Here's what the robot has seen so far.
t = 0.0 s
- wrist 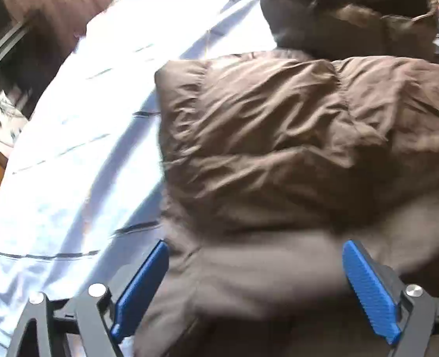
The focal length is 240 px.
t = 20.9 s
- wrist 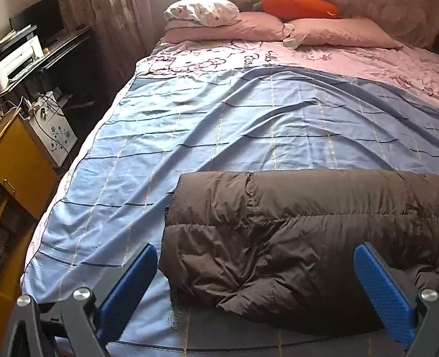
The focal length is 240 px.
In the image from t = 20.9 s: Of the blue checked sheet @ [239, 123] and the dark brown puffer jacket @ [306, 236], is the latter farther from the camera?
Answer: nope
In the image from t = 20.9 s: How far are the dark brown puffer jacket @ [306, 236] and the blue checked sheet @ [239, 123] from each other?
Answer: approx. 17.2 inches
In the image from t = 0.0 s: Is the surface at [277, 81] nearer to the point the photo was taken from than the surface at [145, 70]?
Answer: yep
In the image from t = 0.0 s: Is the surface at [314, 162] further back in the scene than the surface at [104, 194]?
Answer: nope
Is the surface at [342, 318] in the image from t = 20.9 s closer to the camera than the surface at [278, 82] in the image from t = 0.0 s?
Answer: nope
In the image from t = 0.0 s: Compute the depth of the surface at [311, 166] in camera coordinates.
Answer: approx. 5.0 inches
